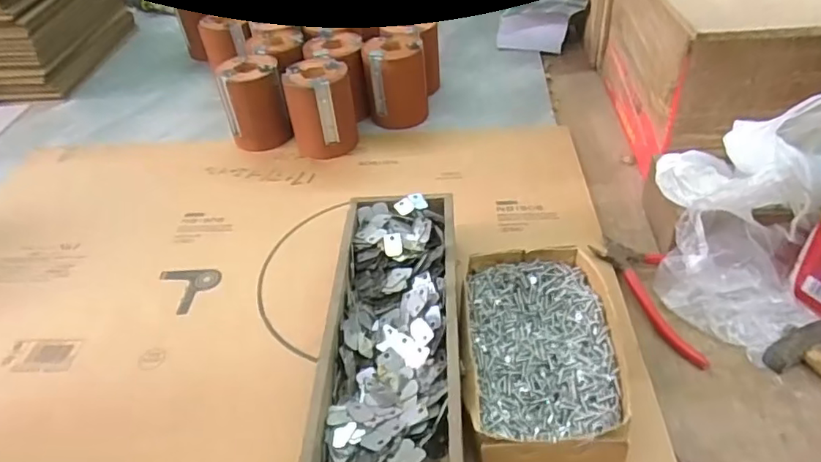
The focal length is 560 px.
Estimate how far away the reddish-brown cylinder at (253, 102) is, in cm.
72.4
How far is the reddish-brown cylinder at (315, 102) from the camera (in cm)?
69.6
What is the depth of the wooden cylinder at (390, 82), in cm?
74.4
